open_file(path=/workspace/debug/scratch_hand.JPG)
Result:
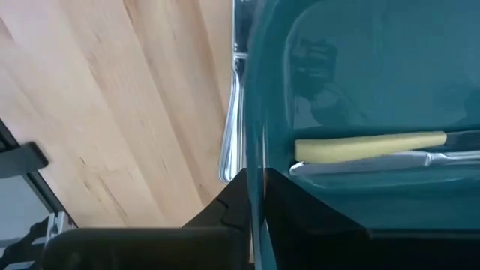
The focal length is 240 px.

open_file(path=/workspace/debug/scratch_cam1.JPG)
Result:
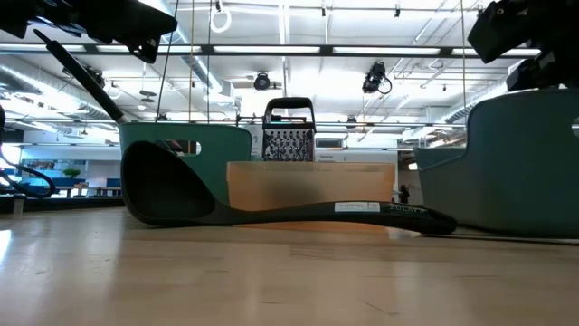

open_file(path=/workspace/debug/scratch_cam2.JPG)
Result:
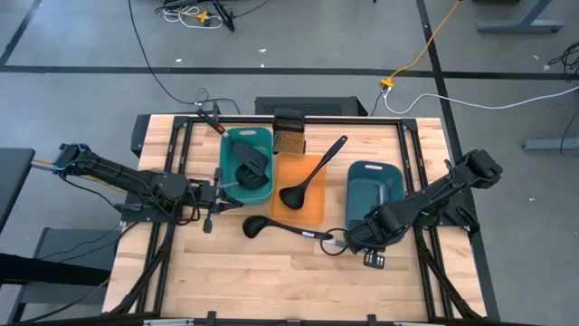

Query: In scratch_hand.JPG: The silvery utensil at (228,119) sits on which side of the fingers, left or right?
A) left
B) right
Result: A
